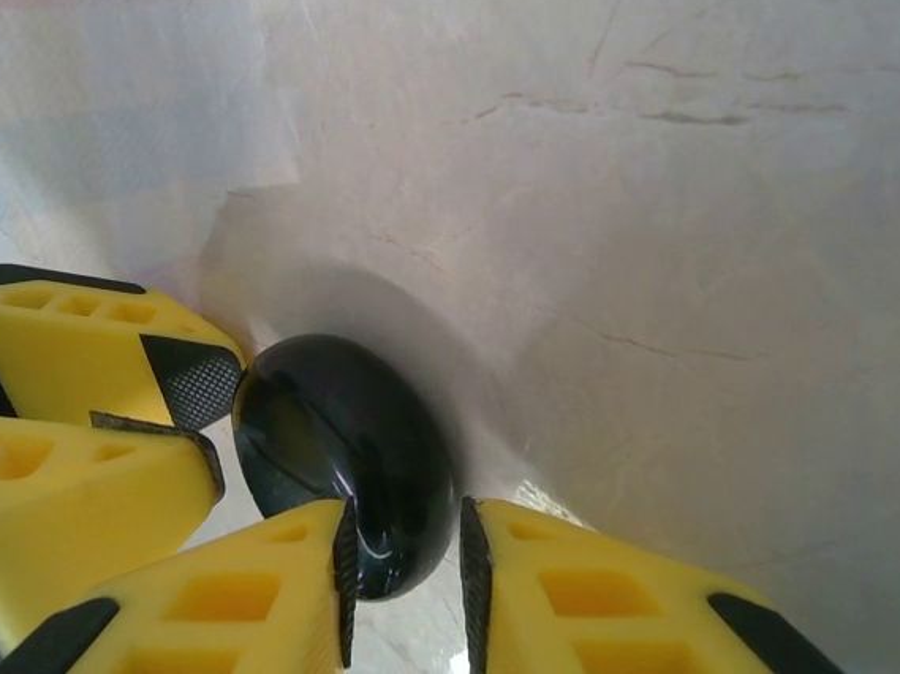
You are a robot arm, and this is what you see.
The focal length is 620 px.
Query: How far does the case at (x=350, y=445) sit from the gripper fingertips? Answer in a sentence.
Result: From the fingertips, the distance to the case at (x=350, y=445) comes to 0.6 in.
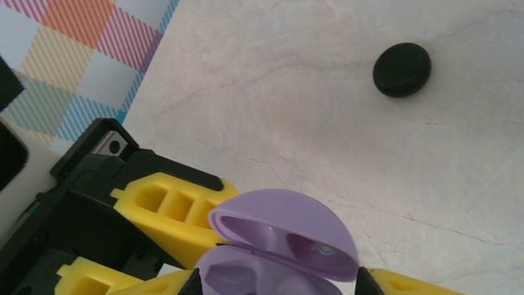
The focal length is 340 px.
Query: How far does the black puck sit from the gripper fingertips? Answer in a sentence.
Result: From the fingertips, the distance to the black puck comes to 9.8 in.
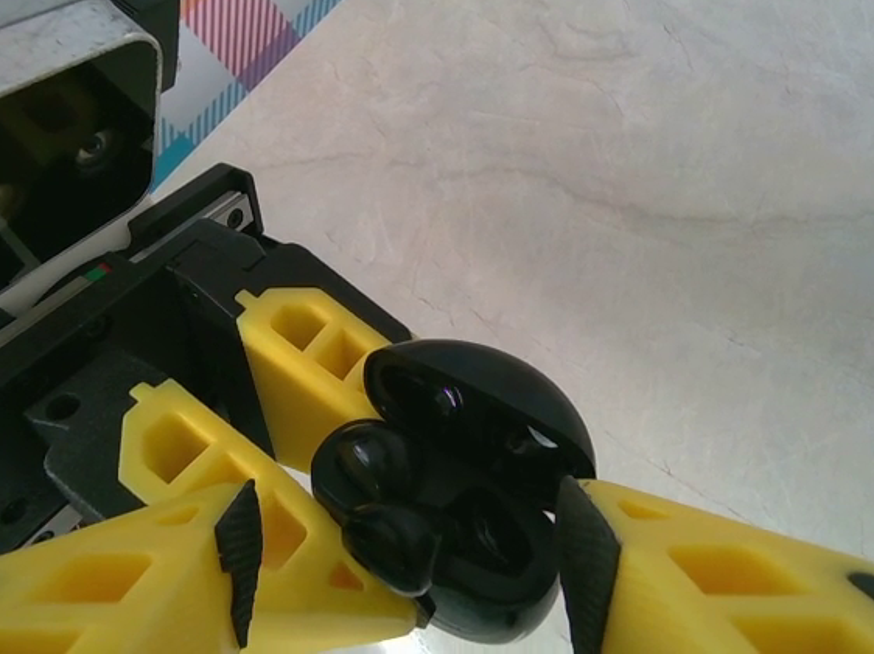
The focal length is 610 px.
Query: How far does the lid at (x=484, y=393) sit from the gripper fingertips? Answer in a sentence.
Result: From the fingertips, the distance to the lid at (x=484, y=393) comes to 1.0 in.
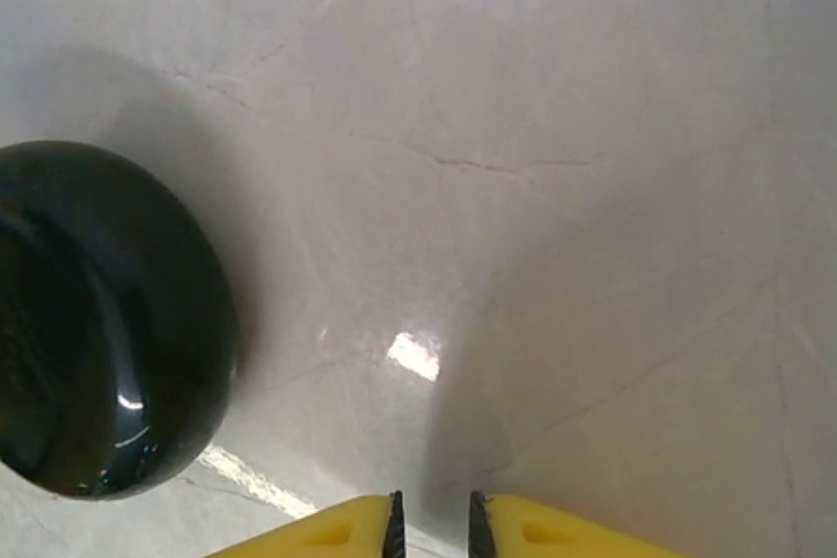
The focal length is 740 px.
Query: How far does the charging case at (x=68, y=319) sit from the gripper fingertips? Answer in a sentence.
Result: From the fingertips, the distance to the charging case comes to 2.0 in.
